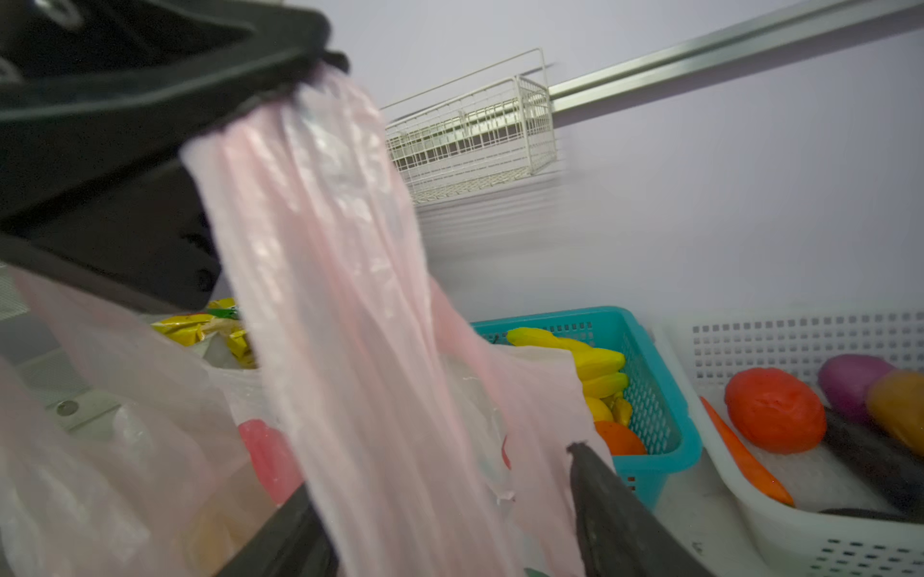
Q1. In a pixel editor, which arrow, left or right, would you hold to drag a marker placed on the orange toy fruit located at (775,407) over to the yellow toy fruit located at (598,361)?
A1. left

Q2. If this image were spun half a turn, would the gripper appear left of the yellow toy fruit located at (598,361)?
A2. no

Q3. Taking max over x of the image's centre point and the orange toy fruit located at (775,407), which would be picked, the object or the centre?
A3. the object

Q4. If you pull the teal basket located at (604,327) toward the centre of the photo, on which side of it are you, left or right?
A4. left

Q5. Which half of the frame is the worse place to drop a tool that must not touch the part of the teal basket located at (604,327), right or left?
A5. right

